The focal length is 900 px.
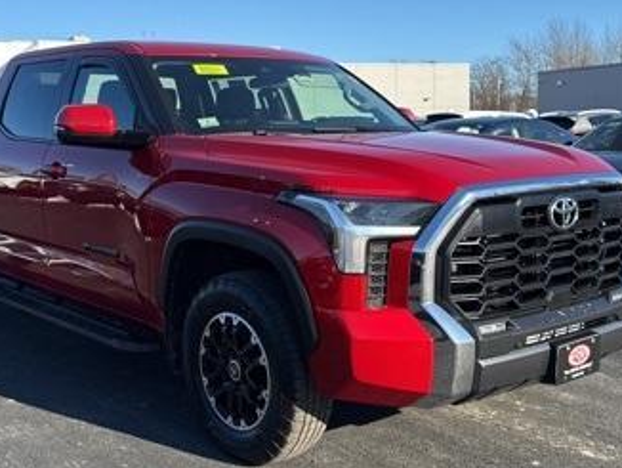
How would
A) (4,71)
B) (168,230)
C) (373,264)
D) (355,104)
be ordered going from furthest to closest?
(4,71)
(355,104)
(168,230)
(373,264)

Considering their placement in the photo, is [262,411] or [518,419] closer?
[262,411]

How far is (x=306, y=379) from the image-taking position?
362cm

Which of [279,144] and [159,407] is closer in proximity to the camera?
[279,144]

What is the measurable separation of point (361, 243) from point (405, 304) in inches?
11.7

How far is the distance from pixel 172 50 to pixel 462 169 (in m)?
2.01

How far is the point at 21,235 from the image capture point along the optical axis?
5.57 metres

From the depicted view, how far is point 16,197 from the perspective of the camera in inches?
219

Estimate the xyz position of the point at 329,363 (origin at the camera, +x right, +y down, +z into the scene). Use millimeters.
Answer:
(69, 502, 3484)

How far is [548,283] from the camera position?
3.81m

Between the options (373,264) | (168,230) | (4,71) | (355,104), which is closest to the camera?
(373,264)

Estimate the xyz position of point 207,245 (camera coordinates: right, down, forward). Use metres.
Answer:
(-0.48, 0.05, 4.10)

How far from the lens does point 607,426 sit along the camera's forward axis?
4.44 m

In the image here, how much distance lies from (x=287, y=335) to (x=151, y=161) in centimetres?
124

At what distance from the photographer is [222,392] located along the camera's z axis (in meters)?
4.06

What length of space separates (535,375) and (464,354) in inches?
17.3

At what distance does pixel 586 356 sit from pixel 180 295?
1880 millimetres

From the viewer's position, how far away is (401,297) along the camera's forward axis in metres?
3.45

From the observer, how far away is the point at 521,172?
373 cm

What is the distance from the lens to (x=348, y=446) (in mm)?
4222

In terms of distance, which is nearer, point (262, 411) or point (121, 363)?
point (262, 411)

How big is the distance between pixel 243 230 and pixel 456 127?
1094cm

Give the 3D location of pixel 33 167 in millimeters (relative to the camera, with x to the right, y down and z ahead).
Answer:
(-1662, -400, 5340)
